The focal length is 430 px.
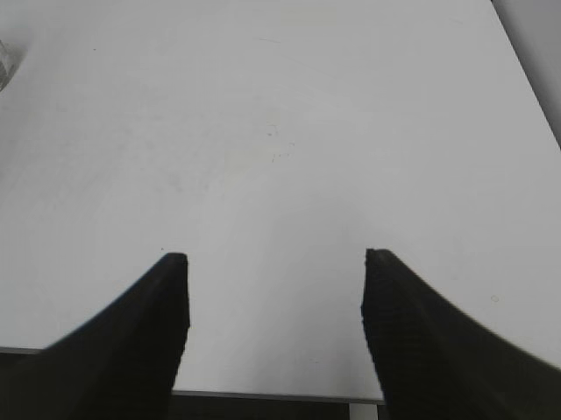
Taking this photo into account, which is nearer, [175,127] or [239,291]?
[239,291]

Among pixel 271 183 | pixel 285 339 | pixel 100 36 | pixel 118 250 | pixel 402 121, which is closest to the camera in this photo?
pixel 285 339

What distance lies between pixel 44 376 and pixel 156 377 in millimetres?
30

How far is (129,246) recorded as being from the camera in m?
0.395

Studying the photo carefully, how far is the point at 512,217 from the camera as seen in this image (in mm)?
421

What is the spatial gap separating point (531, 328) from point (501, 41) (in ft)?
1.343

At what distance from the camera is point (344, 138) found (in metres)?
0.481

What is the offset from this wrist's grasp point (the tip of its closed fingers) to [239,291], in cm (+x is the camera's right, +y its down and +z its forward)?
(-3.6, 5.9, 25.0)

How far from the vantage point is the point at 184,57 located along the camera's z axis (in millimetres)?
562

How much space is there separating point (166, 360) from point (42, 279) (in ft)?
1.085

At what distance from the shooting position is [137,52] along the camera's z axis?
1.852ft

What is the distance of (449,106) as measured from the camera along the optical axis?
0.514m

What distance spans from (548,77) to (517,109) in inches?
3.55

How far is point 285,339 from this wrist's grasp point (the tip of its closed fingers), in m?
0.245

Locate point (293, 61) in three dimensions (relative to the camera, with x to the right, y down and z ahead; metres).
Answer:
(0.014, -0.173, 0.561)

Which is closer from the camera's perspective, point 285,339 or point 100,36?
point 285,339

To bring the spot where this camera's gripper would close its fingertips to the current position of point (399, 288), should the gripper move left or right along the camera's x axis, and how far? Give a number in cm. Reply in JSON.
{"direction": "right", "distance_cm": 2.7}

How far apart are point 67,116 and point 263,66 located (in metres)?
0.241

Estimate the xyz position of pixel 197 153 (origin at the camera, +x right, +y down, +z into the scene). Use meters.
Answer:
(-0.092, -0.044, 0.465)

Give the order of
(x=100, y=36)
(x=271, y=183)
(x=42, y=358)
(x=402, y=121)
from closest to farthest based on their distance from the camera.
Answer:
(x=42, y=358), (x=271, y=183), (x=402, y=121), (x=100, y=36)

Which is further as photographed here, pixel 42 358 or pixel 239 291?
pixel 239 291

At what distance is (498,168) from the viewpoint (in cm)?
45.8

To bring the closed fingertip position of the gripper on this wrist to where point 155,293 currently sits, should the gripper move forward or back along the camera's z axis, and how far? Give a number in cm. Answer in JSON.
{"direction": "back", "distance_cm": 2.8}

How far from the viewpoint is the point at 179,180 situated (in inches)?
17.41

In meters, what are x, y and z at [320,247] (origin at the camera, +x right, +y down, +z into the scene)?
(0.035, 0.049, 0.398)

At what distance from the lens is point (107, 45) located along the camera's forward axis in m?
0.573

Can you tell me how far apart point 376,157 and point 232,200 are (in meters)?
0.163
